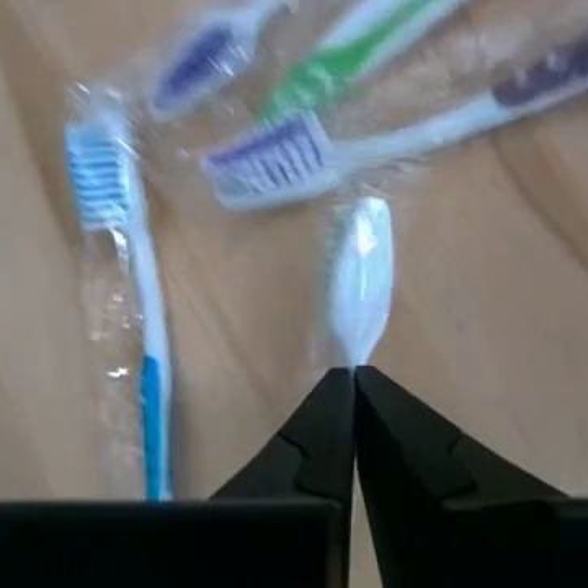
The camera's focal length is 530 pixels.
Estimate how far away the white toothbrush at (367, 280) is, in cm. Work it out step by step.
Actual size ≈ 1.4 cm
Edge pixels: (332, 280), (392, 280)
Size in pixels = 392 - 332 = 60 px
Depth = focal length * actual size / size in pixels = 530 * 1.4 / 60 = 12.4 cm
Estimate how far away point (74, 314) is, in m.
0.159
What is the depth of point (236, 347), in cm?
13.9
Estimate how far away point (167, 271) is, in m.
0.144
